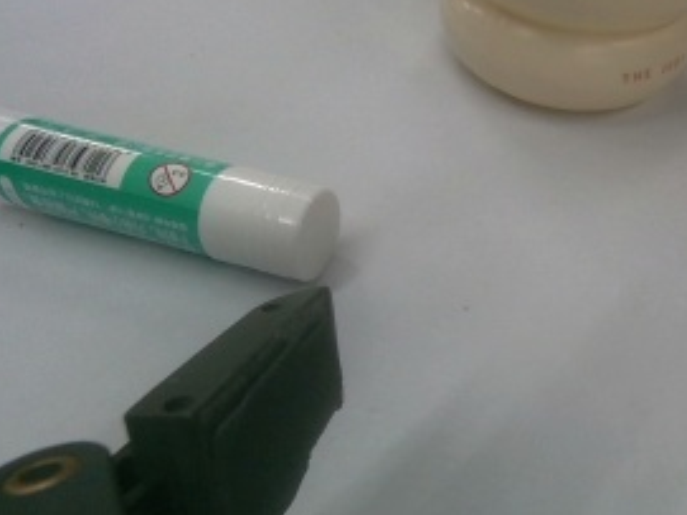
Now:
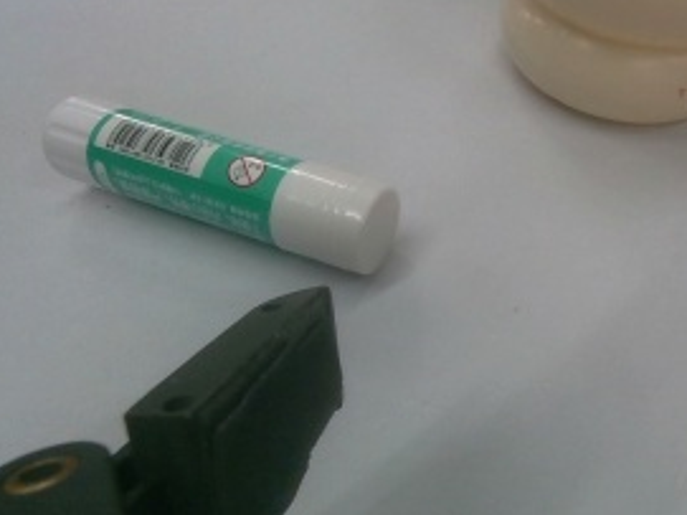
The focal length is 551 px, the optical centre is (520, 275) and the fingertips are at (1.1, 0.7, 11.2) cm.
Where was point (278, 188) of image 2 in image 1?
[205, 195]
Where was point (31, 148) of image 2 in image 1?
out of view
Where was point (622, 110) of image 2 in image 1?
[568, 98]
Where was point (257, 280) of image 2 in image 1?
[190, 292]
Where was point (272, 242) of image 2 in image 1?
[203, 252]
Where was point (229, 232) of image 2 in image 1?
[156, 244]
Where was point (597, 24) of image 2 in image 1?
[536, 11]
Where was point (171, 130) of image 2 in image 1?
[84, 139]
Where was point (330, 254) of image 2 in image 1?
[267, 262]
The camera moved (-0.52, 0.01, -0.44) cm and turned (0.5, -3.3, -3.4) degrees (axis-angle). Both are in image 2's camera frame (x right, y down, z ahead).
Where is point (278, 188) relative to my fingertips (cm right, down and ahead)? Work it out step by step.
Same point in image 1: (205, 195)
Lens distortion: small
Corrected for the turn = (205, 195) rotated by (-0.5, 3.3, 3.4) degrees = (251, 185)
Parallax in x = 251 − 278 = -27 px
Pixels from centre = 251 − 520 = -269 px
Depth = (focal length × move right − pixels from centre × move ahead) / parallax = (551 × (-0.52) − (-269) × (-0.44)) / (-27) = (-286.52 − 118.36) / (-27) = -404.88 / (-27) = 15.0 cm
Right of the camera = (x − centre x) × depth / focal length = (278 − 520) × 15.0 / 551 = -6.6 cm
Down from the camera = (y − centre y) × depth / focal length = (188 − 275) × 15.0 / 551 = -2.4 cm
From the fingertips = (right, down, depth) − fingertips = (-6.6, -2.4, 15.0) − (1.1, 0.7, 11.2) = (-7.7, -3.1, 3.8) cm
Between the fingers? no
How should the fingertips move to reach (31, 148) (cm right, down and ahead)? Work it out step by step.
Same point in image 1: out of view, so can't triangulate
Depth by eye ≈ 17.3 cm
Right of the camera = (x − centre x) × depth / focal length = (31 − 520) × 17.3 / 551 = -15.4 cm
Down from the camera = (y − centre y) × depth / focal length = (148 − 275) × 17.3 / 551 = -4.0 cm
From the fingertips = (right, down, depth) − fingertips = (-15.4, -4.0, 17.3) − (1.1, 0.7, 11.2) = (-16.5, -4.7, 6.1) cm
Between the fingers? no
